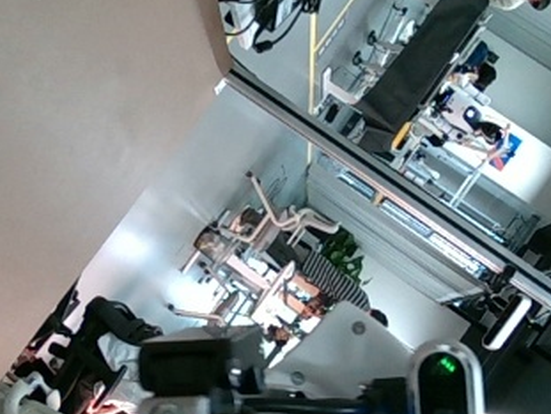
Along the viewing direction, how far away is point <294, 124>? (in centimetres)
Close to 132.5 cm.

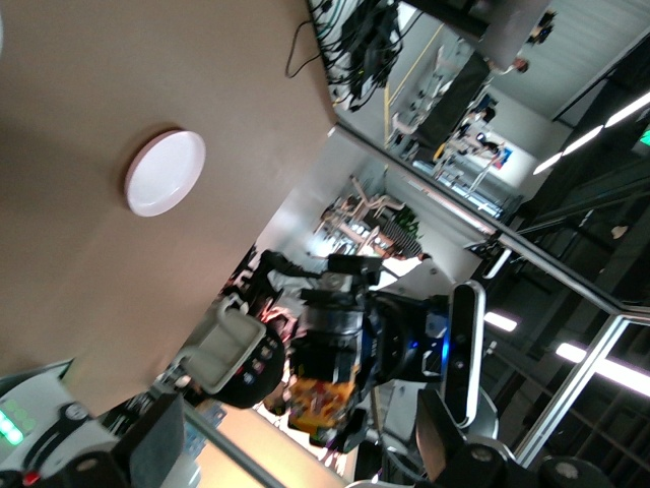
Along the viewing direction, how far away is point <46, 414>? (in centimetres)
Close to 71.1 cm.

